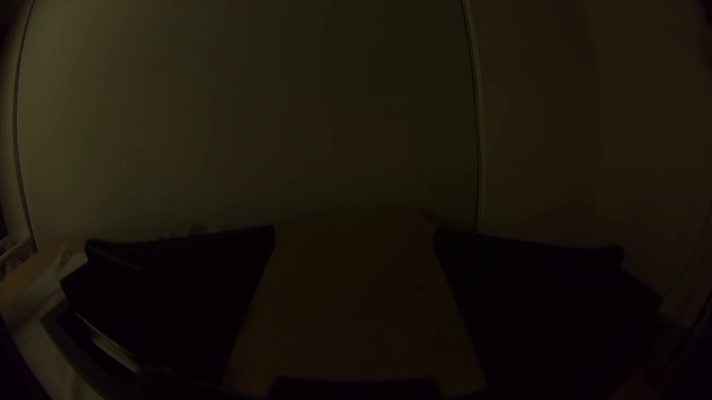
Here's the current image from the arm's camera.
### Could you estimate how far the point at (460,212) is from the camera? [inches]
About 27.6 inches.

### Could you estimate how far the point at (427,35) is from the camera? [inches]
About 23.4 inches.

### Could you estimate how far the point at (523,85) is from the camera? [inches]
About 21.1 inches.

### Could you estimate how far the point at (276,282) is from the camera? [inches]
About 12.6 inches.

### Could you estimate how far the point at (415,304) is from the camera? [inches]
About 10.0 inches.

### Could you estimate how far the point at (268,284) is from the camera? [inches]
About 12.3 inches.

